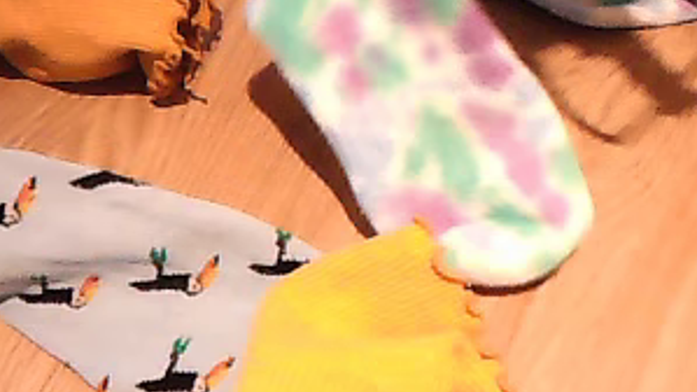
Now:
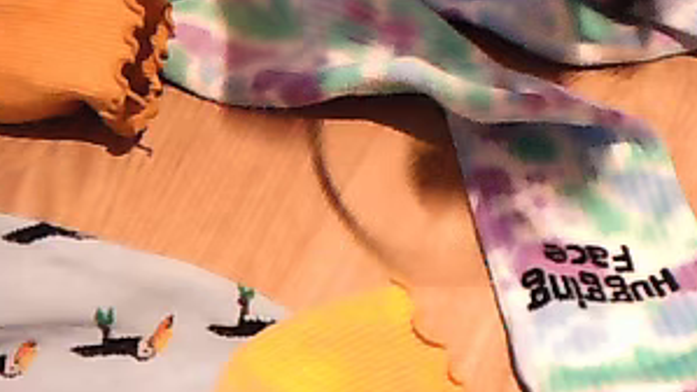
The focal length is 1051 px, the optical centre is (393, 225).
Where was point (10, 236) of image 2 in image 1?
[76, 182]
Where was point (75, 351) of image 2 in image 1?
[133, 285]
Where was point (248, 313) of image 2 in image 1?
[285, 254]
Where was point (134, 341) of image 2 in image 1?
[184, 278]
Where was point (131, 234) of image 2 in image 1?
[184, 183]
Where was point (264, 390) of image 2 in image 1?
[297, 320]
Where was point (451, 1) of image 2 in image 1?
out of view
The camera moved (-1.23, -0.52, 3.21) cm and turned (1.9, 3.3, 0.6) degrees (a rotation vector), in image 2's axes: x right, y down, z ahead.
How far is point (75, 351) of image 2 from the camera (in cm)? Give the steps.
In image 1: (133, 285)
Lens distortion: small
Without the rotation = (133, 285) rotated by (-1.9, -3.3, -0.6) degrees = (68, 324)
Parallax in y = 324 − 351 = -27 px
Pixels from centre = 324 − 225 = 99 px
Depth = (focal length × move down − pixels from centre × move ahead) ÷ parallax = (1051 × (-0.52) − 99 × 3.21) ÷ (-27) = (-546.52 − 317.79) ÷ (-27) = -864.31 ÷ (-27) = 32.0 cm
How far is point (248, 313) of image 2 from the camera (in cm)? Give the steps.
In image 1: (285, 254)
Lens distortion: small
Without the rotation = (285, 254) rotated by (-1.9, -3.3, -0.6) degrees = (224, 291)
Parallax in x = 224 − 248 = -24 px
Pixels from centre = 224 − 393 = -169 px
Depth = (focal length × move right − pixels from centre × move ahead) ÷ parallax = (1051 × (-1.23) − (-169) × 3.21) ÷ (-24) = (-1292.73 − (-542.49)) ÷ (-24) = -750.24 ÷ (-24) = 31.3 cm
